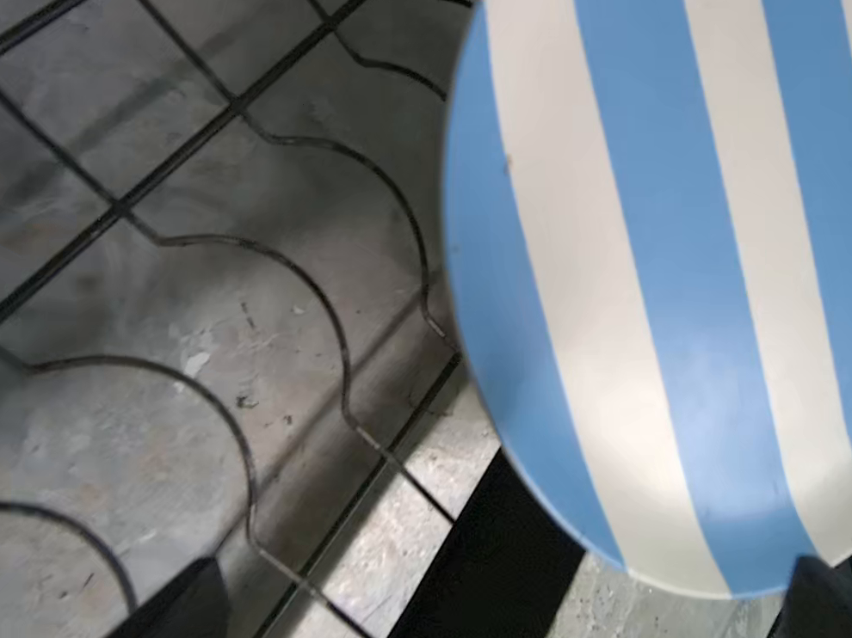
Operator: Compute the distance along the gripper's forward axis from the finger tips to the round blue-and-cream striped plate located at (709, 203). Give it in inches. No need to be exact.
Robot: 3 in
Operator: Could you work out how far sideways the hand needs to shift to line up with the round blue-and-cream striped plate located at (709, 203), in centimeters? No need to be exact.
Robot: Right: 5 cm
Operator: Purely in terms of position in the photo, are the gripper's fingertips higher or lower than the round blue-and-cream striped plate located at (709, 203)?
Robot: Lower
